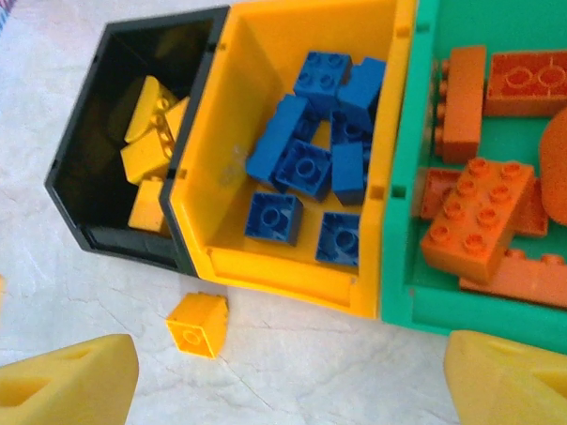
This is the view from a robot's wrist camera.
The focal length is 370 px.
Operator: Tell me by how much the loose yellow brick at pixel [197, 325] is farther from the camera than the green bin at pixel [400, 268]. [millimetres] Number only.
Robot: 69
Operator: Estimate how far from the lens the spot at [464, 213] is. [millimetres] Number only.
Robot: 182
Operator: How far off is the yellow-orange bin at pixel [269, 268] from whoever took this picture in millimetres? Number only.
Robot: 218
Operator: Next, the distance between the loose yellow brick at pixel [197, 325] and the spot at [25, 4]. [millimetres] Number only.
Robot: 578
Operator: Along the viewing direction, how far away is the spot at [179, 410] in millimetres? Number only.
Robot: 260
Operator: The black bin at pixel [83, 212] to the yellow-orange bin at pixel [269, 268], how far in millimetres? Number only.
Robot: 168
